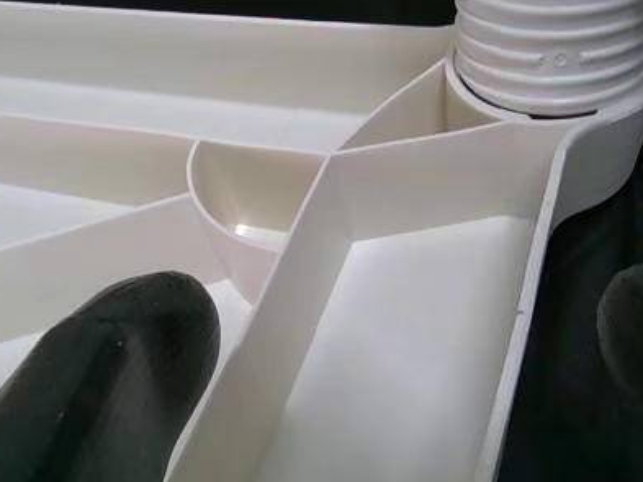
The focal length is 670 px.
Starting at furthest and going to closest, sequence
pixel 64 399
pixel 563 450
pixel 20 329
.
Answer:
pixel 20 329 > pixel 563 450 > pixel 64 399

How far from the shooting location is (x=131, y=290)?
0.297 ft

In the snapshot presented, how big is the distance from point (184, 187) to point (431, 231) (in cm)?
7.7

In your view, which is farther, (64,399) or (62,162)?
(62,162)

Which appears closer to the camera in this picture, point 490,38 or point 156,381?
point 156,381

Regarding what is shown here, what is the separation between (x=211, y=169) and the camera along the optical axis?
19.4 centimetres

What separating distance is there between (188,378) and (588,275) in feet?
0.38

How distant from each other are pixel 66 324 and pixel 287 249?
8.5 cm

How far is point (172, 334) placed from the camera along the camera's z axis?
0.09 m

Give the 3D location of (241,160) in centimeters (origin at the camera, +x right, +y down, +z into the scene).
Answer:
(-2.3, -2.3, 19.2)

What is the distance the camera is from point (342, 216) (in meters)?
0.18

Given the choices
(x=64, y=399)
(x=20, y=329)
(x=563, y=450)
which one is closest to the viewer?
(x=64, y=399)

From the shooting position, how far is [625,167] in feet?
0.58

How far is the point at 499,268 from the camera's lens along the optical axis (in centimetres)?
16.7

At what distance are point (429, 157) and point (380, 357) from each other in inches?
2.10

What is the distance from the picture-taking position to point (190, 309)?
0.09 m

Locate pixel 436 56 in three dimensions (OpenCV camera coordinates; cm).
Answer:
(3.6, -5.8, 20.8)

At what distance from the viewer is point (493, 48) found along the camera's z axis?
17.2cm

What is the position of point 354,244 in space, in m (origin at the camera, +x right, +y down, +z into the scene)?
(0.009, 0.001, 0.186)

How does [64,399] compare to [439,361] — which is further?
[439,361]

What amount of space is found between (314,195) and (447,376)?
0.186 feet

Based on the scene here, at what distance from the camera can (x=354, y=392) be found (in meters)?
0.16

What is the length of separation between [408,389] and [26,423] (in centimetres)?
10.4
